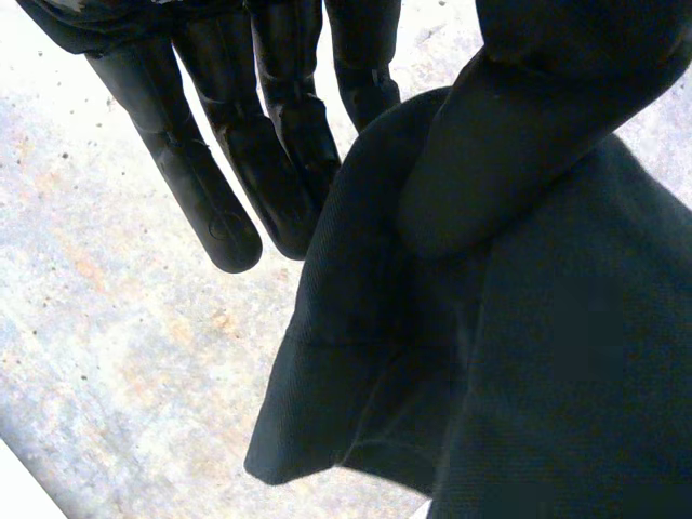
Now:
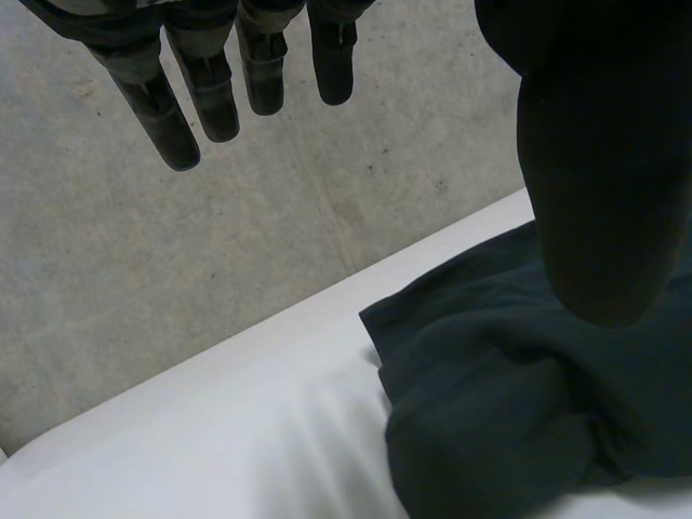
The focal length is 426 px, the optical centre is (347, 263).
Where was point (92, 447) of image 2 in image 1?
out of view
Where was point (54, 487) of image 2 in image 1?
out of view
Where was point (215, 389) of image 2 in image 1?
out of view
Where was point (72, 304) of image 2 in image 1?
out of view
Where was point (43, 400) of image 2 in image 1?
out of view
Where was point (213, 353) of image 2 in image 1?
out of view
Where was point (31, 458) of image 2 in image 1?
out of view
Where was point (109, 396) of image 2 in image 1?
out of view
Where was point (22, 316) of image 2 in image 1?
out of view
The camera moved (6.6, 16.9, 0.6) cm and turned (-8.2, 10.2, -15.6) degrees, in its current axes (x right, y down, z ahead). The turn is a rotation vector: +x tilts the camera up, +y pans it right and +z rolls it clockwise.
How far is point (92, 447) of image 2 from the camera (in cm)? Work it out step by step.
Match in image 1: out of view, so can't triangulate
Estimated depth ≈ 50.8 cm
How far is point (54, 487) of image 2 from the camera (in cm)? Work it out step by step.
Match in image 1: out of view, so can't triangulate
Estimated depth ≈ 45.7 cm
